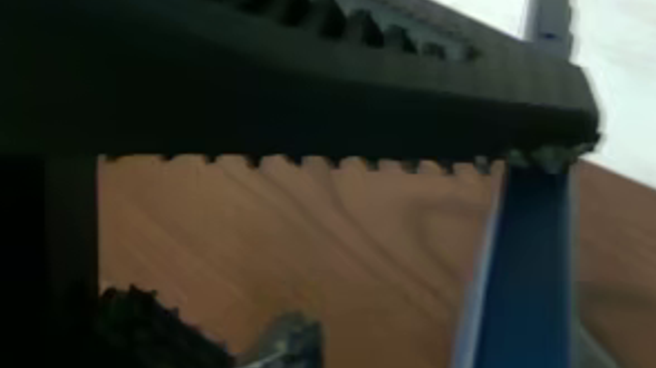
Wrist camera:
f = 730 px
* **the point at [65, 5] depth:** 5.7 cm
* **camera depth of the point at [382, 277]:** 41.3 cm
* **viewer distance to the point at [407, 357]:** 37.1 cm
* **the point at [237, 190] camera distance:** 49.6 cm
